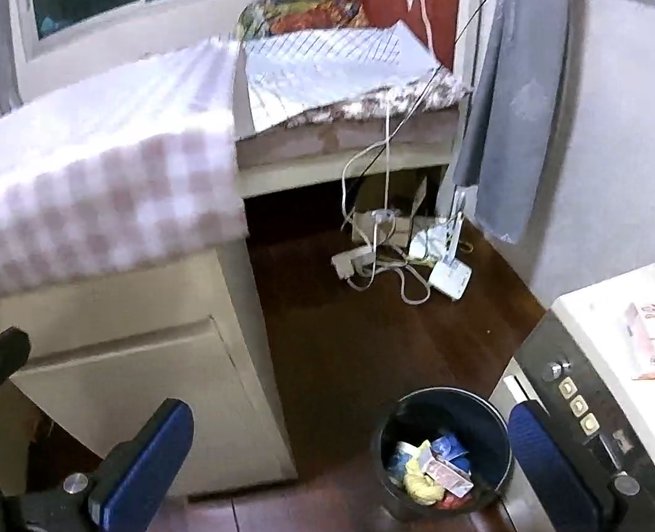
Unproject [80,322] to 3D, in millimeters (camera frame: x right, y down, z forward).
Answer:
(-228, 47, 288)

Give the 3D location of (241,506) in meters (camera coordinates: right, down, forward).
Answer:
(-0.194, 0.512, 0.674)

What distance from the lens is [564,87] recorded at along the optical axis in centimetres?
60.3

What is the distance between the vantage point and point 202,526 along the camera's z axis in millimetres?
635

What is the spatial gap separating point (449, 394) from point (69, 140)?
0.66 meters

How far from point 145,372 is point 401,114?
932 millimetres

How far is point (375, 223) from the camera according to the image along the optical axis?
3.956 feet

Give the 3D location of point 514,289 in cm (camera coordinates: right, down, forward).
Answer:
(57.0, 6.4, 104.7)

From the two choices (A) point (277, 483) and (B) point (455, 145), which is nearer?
(A) point (277, 483)

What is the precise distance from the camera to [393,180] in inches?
49.20

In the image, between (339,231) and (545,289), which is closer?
(545,289)

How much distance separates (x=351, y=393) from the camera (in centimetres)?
88.3

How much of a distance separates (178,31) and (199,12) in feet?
0.56

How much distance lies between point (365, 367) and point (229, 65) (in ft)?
2.50

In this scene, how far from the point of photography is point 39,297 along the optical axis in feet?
0.84

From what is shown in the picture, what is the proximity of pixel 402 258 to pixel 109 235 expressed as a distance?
1.07 m

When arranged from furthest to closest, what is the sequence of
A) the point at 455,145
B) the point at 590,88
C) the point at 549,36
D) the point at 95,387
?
the point at 455,145 > the point at 590,88 > the point at 549,36 > the point at 95,387

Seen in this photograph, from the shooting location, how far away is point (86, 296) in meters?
0.27

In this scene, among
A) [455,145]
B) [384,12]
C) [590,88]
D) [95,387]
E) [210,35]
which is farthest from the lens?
[210,35]

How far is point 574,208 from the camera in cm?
75.9

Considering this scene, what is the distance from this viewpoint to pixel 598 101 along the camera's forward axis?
0.59m

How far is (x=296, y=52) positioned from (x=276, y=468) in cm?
154.4

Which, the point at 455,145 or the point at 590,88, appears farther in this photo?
the point at 455,145
